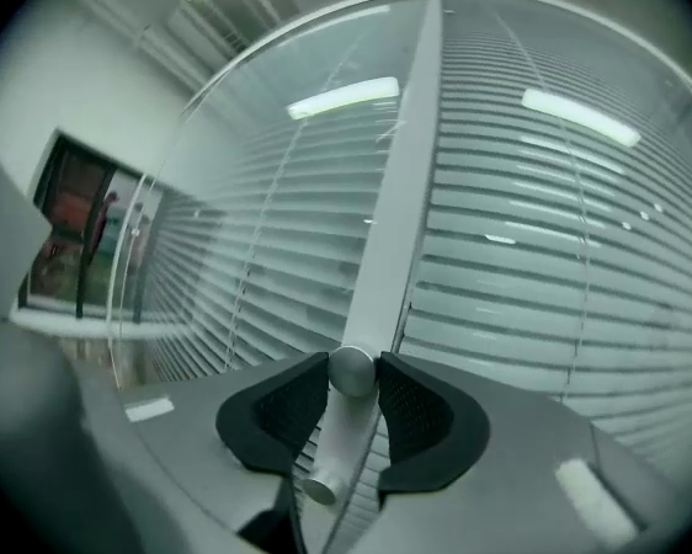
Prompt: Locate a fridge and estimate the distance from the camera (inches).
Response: I can't answer that: there isn't a fridge in the photo.

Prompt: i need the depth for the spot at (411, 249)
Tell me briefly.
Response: 4.3 inches.

